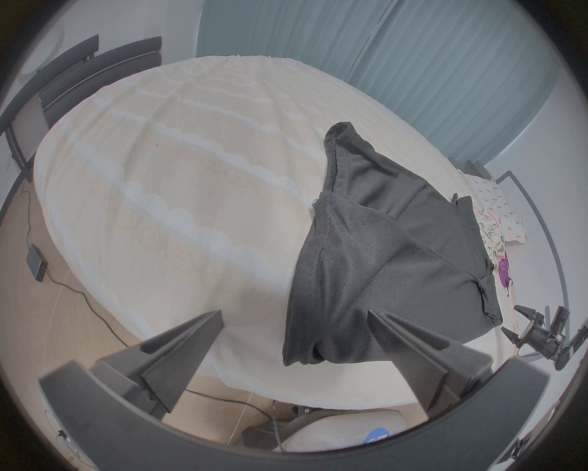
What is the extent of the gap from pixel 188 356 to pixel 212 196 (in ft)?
0.339

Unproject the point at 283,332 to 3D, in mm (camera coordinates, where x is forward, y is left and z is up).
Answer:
(88, 6, -59)

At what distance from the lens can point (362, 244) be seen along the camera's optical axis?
0.122 metres

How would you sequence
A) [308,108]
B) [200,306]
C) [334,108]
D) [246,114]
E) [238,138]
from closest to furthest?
[200,306], [238,138], [246,114], [308,108], [334,108]

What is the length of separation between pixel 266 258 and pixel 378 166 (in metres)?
0.208

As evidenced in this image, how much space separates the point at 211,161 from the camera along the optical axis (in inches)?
4.94

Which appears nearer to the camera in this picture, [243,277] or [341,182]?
[243,277]

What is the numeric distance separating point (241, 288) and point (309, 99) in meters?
0.395

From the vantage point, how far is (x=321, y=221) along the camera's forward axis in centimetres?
12.3

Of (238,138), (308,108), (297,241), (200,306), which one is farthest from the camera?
(308,108)

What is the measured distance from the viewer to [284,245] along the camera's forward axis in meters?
0.113

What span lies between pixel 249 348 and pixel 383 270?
0.121 metres

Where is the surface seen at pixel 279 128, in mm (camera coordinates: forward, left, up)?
(180, 18, 137)

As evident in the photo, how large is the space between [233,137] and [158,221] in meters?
0.116

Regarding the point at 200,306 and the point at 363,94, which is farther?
the point at 363,94

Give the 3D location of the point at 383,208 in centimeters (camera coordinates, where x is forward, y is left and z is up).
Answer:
(17.2, -10.6, 3.2)

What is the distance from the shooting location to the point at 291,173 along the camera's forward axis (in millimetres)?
150

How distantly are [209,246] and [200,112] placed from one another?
0.627 ft

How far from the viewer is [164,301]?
0.247ft

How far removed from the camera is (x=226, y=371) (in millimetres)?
73

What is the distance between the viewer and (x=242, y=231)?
0.354ft

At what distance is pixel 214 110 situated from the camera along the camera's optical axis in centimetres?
16.5

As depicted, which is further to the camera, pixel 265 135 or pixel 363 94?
pixel 363 94
